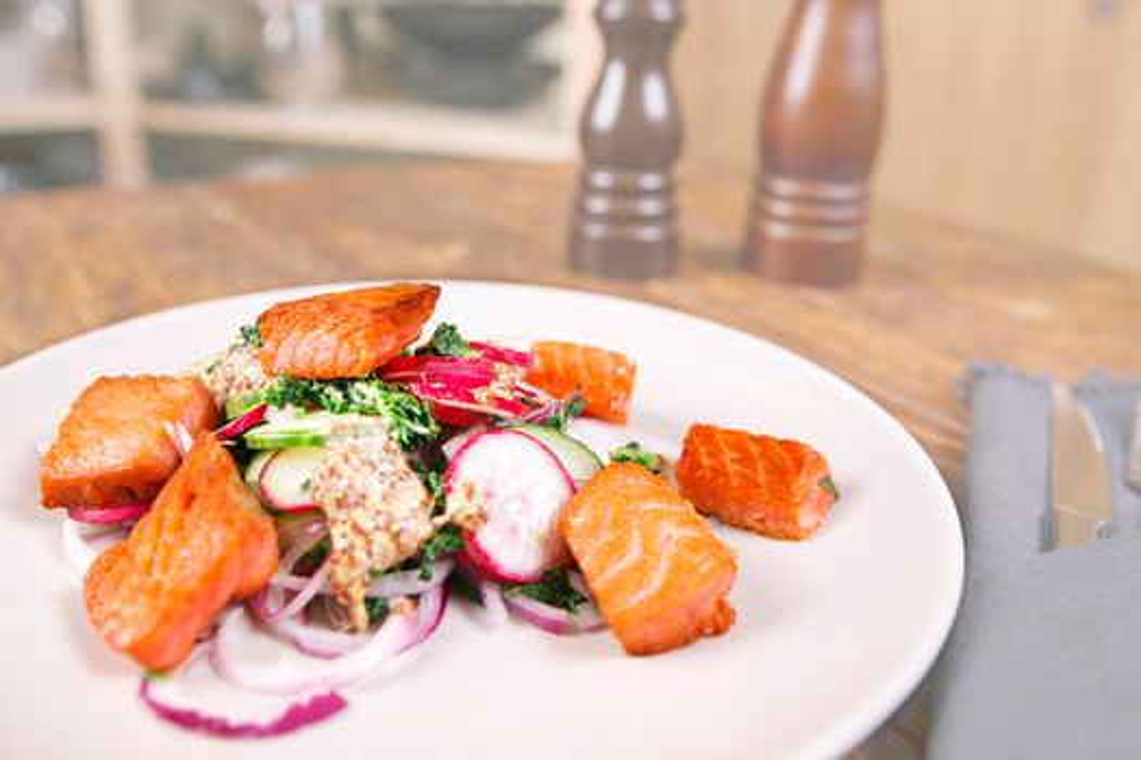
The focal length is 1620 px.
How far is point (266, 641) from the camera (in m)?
0.435
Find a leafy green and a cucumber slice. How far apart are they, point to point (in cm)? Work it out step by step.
Leafy green: at (361, 402), depth ~ 48.3 cm
Cucumber slice: at (566, 452), depth ~ 49.3 cm
Offset across the image ~ 6.3 cm
Depth offset = 49.3 - 48.3 = 1.0 cm
Straight-line distance = sqrt(offset across the image**2 + depth offset**2) = sqrt(6.3**2 + 1.0**2) = 6.4 cm
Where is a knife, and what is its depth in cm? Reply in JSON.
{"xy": [1076, 474], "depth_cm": 54.7}
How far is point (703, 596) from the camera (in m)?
0.430
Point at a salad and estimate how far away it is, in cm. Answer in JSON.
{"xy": [387, 504], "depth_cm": 44.6}
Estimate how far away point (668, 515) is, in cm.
45.3
